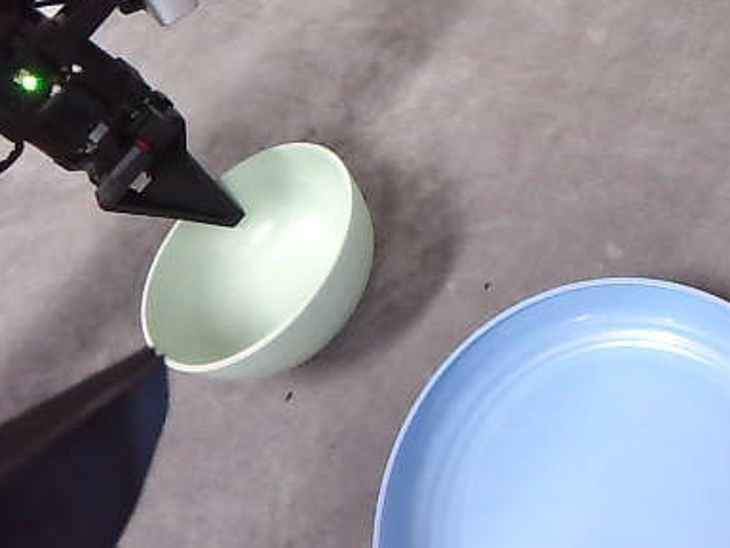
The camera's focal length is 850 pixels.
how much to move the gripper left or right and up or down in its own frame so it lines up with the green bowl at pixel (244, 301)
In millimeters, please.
left by 136 millimeters; down by 177 millimeters
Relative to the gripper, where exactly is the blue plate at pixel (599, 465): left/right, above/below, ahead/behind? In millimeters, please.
right by 50 millimeters; down by 177 millimeters; forward by 189 millimeters
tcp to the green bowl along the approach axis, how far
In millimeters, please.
about 326 millimeters
